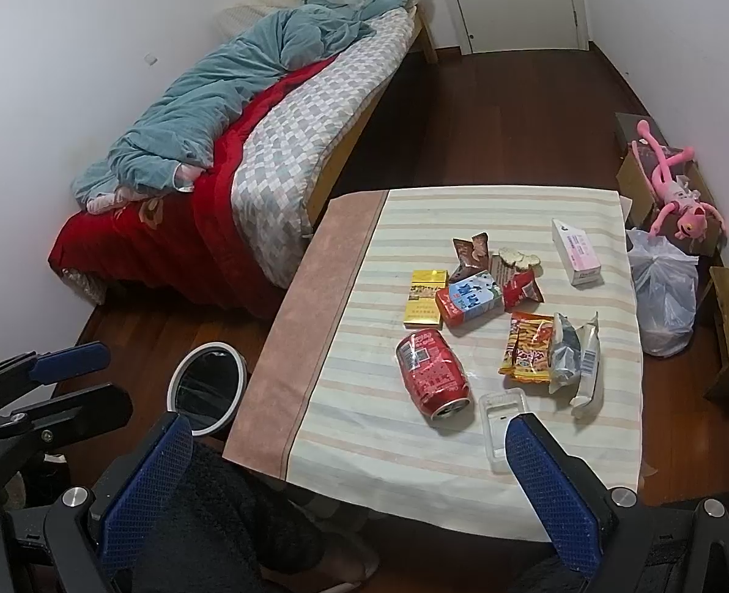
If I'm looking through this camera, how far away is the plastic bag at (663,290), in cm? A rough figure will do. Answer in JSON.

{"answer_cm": 76}

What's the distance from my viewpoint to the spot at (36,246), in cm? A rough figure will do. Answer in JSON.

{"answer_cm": 135}

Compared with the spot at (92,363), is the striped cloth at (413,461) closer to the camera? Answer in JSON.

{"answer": false}

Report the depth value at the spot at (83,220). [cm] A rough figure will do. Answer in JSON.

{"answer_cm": 136}

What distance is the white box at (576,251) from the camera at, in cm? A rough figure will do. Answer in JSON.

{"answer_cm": 50}

